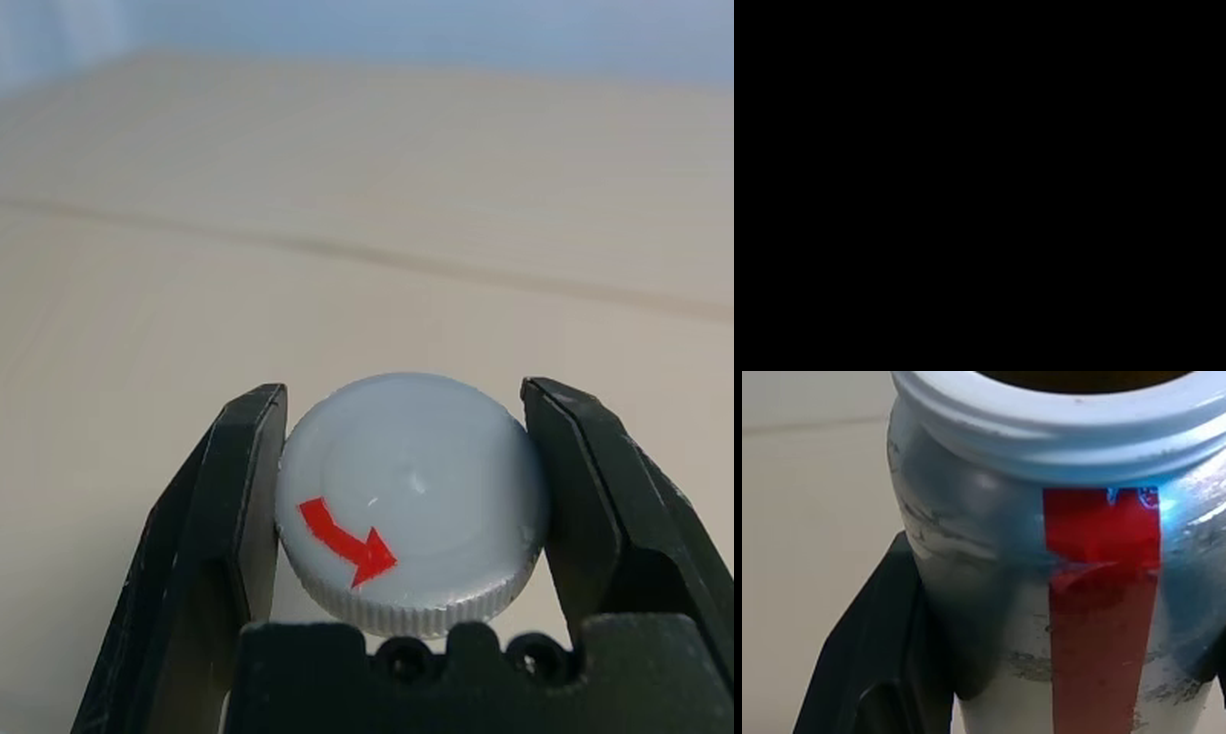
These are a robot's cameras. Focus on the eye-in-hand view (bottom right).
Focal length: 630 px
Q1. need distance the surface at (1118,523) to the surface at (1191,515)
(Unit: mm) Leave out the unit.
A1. 8

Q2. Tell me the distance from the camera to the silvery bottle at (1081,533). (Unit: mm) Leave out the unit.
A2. 64

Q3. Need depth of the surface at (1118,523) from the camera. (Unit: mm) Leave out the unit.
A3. 64

